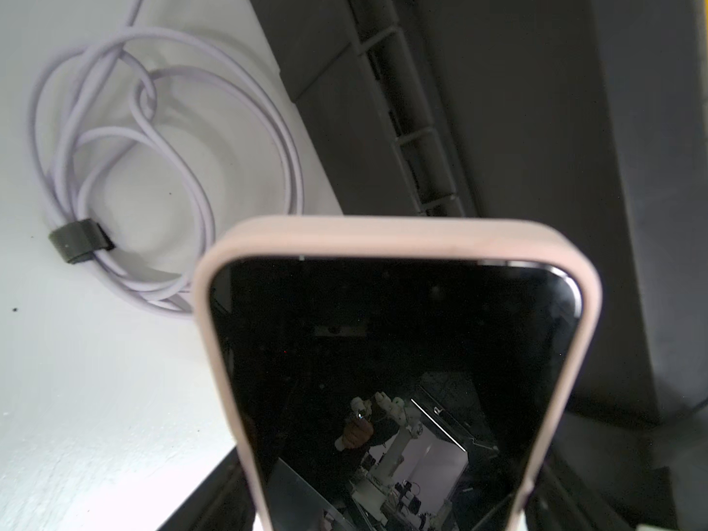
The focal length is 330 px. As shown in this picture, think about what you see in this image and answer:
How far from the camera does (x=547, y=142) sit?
0.321 feet

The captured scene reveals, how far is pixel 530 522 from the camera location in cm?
8.1

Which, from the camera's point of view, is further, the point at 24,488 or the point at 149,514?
the point at 149,514

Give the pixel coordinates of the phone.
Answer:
[394, 337]

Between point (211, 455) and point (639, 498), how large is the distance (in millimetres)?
211

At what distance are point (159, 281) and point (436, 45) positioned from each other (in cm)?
16.1

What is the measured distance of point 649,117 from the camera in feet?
0.265

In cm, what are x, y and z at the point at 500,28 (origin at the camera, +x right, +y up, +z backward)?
(4.4, 6.6, -9.4)

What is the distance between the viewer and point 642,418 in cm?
11.3

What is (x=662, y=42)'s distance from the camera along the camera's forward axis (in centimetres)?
7.5

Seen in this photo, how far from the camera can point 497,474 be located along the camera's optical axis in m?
0.078

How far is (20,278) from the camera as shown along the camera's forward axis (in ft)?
0.501

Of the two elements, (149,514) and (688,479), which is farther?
(149,514)

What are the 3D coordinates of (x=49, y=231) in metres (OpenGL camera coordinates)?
(-0.129, 0.014, -0.157)

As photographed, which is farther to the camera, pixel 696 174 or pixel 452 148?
pixel 452 148

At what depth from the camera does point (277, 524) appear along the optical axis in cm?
9.0

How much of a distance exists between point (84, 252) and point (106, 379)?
0.056m

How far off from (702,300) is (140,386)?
0.235 metres
